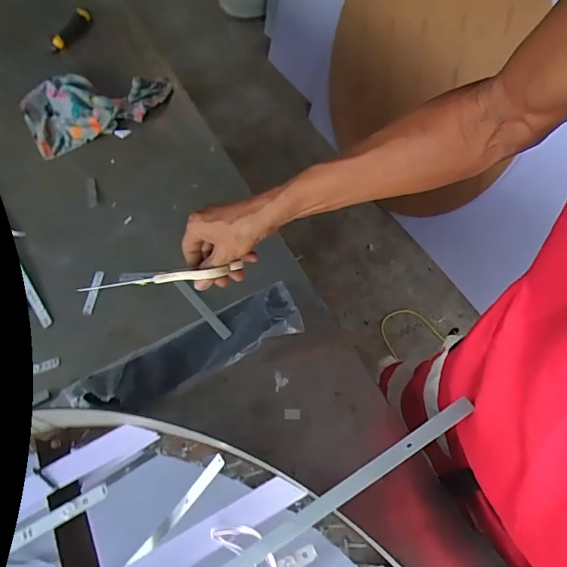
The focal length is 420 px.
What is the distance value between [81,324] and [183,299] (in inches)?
6.40

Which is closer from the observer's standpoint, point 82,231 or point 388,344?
point 82,231

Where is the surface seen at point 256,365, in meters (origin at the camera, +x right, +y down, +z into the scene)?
(-0.037, 0.114, 0.591)

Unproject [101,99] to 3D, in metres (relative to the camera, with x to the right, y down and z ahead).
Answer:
(-0.363, -0.366, 0.841)

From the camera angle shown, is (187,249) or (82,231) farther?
(82,231)

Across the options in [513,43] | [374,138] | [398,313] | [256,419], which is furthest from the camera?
[398,313]

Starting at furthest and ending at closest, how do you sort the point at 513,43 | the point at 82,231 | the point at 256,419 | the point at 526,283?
the point at 513,43 > the point at 82,231 > the point at 256,419 > the point at 526,283

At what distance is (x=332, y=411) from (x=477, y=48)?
4.480 feet

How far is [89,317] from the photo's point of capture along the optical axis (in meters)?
0.648

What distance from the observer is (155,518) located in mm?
476

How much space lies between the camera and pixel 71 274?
67.8 centimetres

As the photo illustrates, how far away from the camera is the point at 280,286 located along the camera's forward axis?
0.645 meters

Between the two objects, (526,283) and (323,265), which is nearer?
(526,283)

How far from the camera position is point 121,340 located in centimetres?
61.6

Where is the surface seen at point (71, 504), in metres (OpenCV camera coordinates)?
(-0.212, 0.222, 0.423)

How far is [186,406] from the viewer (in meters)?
0.558

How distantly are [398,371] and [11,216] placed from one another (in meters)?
0.706

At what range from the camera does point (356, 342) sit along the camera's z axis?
1.389 metres

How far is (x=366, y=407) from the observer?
0.561 metres

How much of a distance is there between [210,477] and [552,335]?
1.169ft

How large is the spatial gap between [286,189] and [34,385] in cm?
45.5

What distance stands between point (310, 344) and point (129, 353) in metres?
0.258

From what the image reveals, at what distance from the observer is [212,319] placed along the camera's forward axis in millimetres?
619
